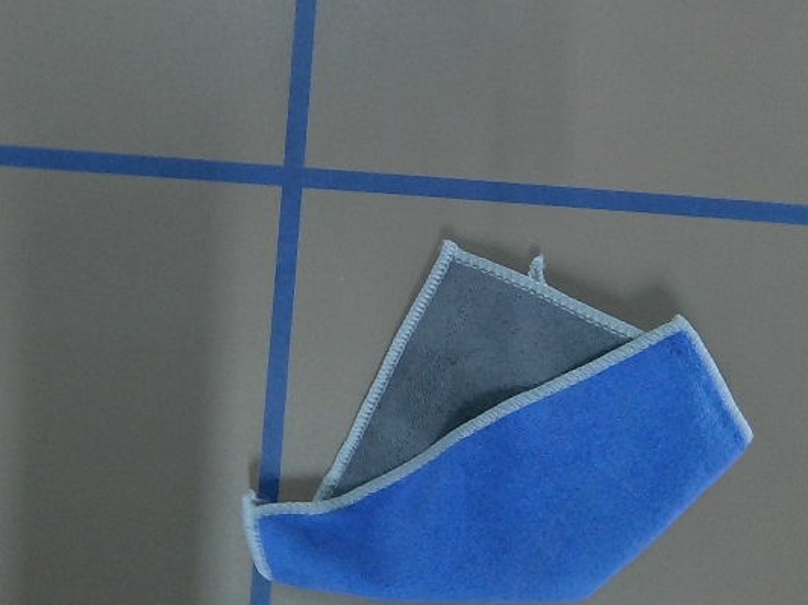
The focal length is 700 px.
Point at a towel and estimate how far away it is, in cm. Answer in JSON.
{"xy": [534, 435], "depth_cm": 33.4}
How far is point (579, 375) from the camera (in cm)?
33.1
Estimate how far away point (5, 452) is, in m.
0.341
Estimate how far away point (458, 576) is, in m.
0.324
